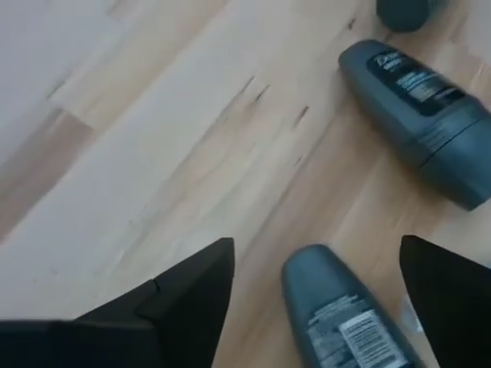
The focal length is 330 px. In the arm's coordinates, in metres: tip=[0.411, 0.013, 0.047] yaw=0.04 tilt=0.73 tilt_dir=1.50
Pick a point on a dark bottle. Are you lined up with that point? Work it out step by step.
Dark bottle: pixel (346, 317)
Where the gripper would land if it went straight down: (305, 264)
Gap right in the picture ≈ 0.014 m
Gap up in the picture ≈ -0.023 m
Picture right, in the arm's axes = (cos(yaw), sin(yaw)) = (cos(0.04), sin(0.04)) = (0.999, 0.040)
Picture up, in the arm's axes = (-sin(yaw), cos(yaw)) = (-0.040, 0.999)
Move = gap right × picture right + gap up × picture up = 0.014 × (0.999, 0.040) + (-0.023) × (-0.040, 0.999) = (0.015, -0.022) m
Target = tip + move = (0.411, 0.013) + (0.015, -0.022) = (0.426, -0.009) m
Distance to move = √(0.015² + (-0.022)²) = 0.027 m
Lined up (within 0.02 m)? 0.027 ≥ 0.02, so no
